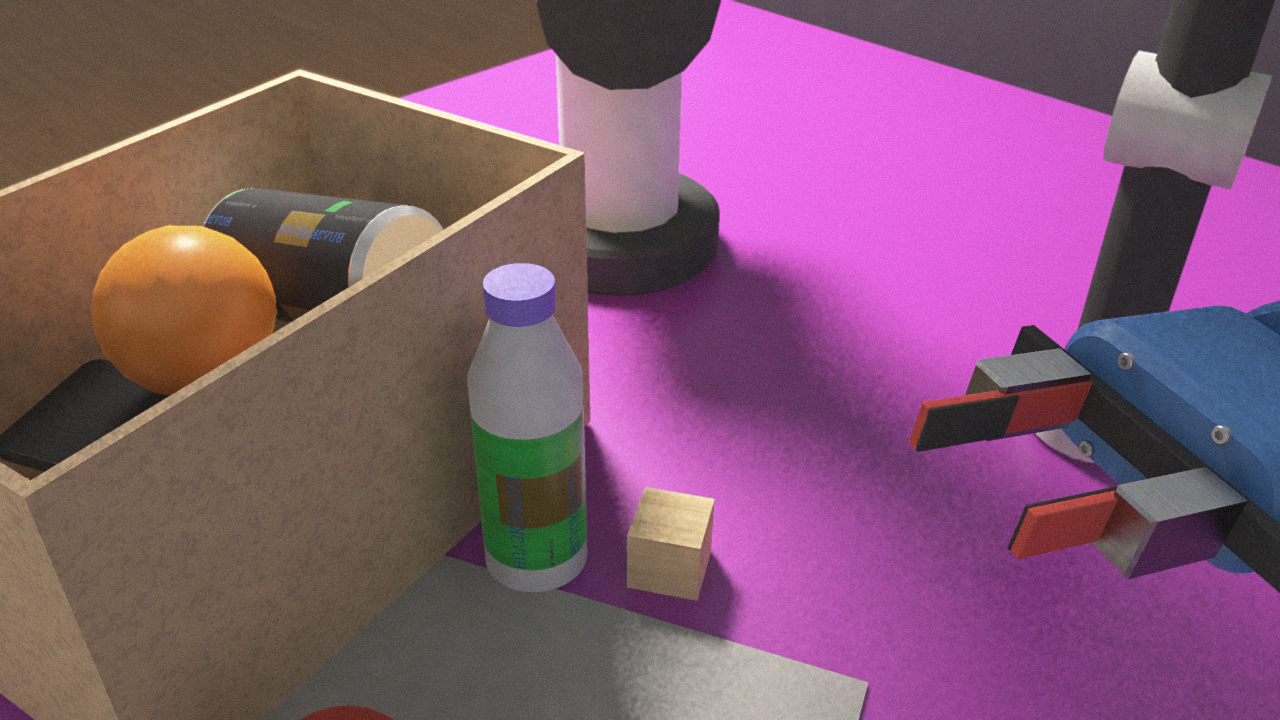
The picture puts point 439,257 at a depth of 47.7 cm.
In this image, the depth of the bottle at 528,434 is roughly 48.1 cm.
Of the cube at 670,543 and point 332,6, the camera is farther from point 332,6.
